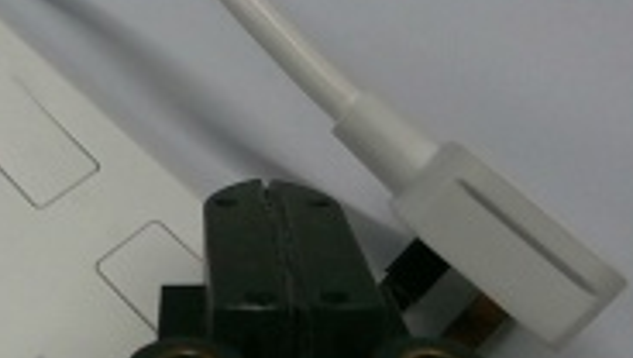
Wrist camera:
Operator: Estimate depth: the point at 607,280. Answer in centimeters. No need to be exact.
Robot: The depth is 12 cm.
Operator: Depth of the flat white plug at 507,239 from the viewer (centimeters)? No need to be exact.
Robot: Depth: 12 cm.
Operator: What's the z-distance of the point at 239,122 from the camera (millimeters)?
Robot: Approximately 173 mm.
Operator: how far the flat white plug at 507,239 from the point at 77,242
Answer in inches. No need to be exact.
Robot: I get 3 in.
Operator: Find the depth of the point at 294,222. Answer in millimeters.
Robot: It's roughly 95 mm from the lens.
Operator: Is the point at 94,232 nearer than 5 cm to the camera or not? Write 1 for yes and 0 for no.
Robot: 0
